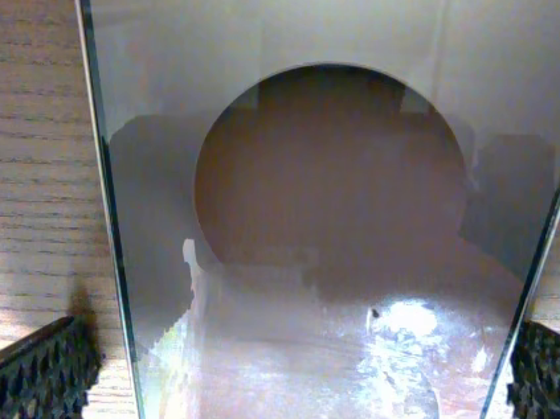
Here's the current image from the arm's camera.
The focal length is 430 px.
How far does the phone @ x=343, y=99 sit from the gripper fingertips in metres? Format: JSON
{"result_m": 0.06}

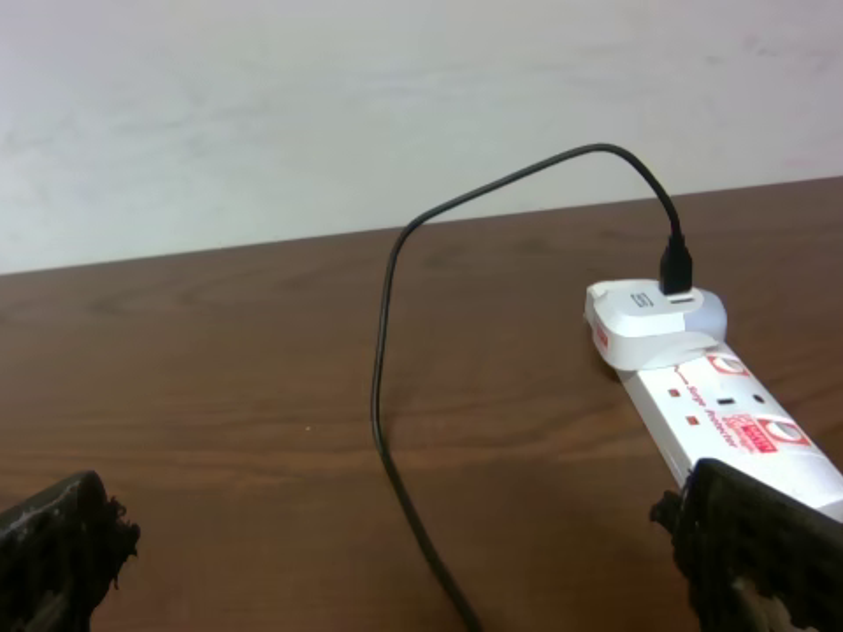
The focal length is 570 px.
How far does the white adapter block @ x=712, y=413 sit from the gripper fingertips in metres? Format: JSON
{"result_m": 0.27}

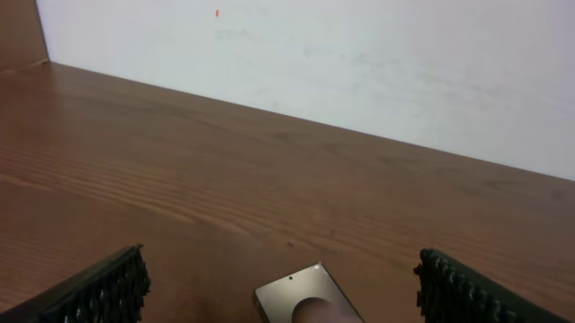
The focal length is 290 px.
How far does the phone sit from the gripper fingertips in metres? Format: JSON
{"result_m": 0.18}

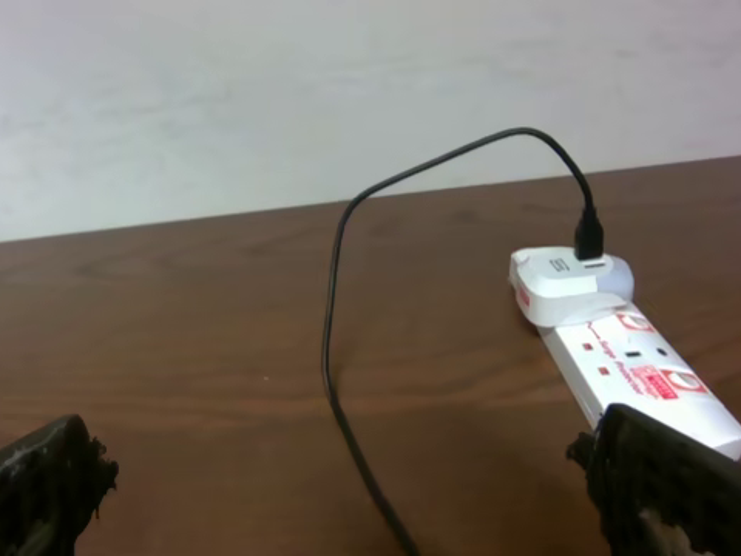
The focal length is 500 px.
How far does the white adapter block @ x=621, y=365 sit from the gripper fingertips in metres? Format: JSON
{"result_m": 0.27}

